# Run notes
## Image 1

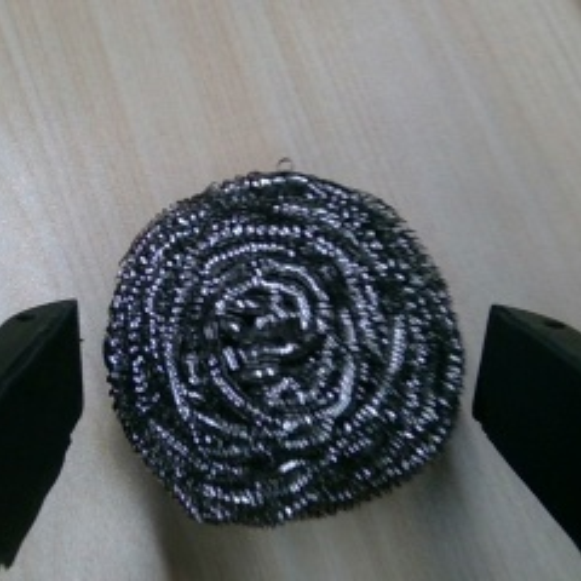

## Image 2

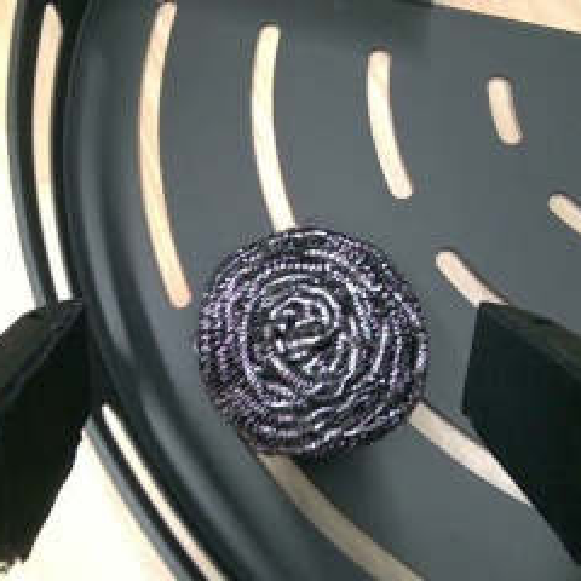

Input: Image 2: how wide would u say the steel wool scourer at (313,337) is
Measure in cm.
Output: 5.4
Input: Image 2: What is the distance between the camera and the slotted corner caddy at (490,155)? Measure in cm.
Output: 17.0
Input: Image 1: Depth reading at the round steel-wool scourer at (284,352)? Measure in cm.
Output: 7.9
